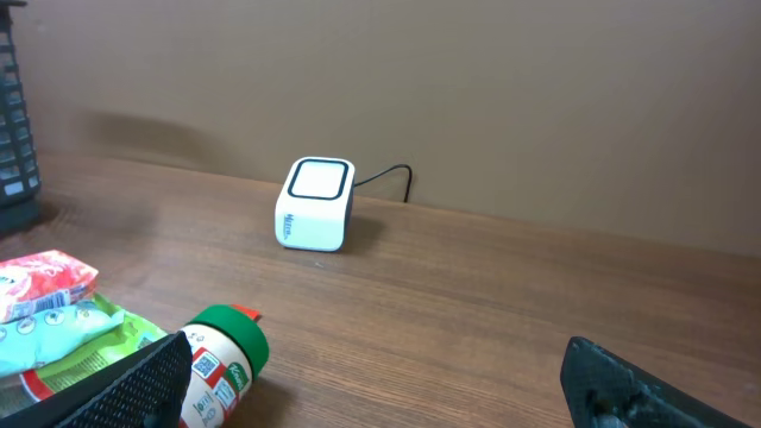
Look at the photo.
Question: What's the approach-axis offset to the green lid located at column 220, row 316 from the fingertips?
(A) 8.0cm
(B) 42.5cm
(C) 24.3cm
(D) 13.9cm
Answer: D

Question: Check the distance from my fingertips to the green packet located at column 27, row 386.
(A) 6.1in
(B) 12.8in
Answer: B

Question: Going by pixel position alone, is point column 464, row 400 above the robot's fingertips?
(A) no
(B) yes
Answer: A

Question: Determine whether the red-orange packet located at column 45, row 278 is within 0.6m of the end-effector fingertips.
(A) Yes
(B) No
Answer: A

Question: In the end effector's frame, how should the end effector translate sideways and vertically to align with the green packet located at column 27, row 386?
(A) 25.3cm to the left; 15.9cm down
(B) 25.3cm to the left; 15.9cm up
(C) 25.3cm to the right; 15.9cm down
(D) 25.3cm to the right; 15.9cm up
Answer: A

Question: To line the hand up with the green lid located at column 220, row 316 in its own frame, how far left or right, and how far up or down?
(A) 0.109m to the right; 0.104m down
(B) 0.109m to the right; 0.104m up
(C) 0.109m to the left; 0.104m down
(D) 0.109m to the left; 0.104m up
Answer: C

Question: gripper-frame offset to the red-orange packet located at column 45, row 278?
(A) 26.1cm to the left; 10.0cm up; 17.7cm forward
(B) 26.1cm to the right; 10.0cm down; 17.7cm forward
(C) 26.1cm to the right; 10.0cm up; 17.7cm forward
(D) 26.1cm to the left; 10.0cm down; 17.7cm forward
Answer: D

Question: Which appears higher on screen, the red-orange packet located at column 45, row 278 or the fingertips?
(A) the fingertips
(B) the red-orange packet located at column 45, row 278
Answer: B

